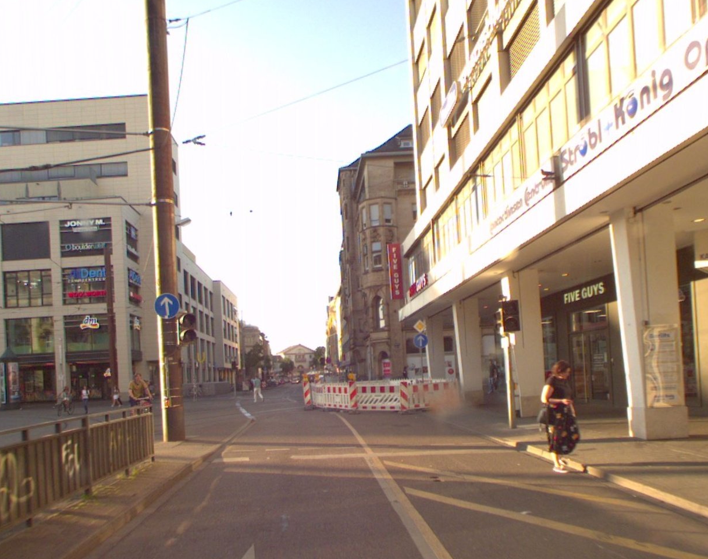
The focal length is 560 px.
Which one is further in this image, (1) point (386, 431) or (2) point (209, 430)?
(2) point (209, 430)

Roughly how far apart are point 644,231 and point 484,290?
983cm

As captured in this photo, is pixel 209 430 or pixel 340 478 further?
pixel 209 430

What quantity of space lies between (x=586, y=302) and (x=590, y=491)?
46.2 feet

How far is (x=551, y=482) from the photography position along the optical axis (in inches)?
294

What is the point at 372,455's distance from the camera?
9904 mm

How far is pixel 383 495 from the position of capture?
6.71 metres

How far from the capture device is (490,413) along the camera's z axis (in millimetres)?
17783

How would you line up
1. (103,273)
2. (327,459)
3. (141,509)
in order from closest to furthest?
1. (141,509)
2. (327,459)
3. (103,273)

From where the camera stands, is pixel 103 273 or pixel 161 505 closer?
pixel 161 505

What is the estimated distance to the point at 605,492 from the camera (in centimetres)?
676

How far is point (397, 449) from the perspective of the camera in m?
10.7

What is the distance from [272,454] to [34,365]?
1862 inches

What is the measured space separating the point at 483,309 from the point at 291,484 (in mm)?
21018

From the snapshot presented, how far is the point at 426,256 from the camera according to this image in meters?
26.0

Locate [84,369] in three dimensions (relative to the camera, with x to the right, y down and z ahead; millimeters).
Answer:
(-30725, 9928, 60588)

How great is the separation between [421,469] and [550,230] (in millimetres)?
6085

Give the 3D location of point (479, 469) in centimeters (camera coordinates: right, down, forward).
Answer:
(187, 285, 840)

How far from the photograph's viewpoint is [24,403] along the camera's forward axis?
52534mm

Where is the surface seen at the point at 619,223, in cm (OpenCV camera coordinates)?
(471, -93, 1098)

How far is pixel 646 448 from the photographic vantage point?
922cm

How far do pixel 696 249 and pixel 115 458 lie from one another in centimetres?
1218

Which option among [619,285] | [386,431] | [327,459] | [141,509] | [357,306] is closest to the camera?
[141,509]
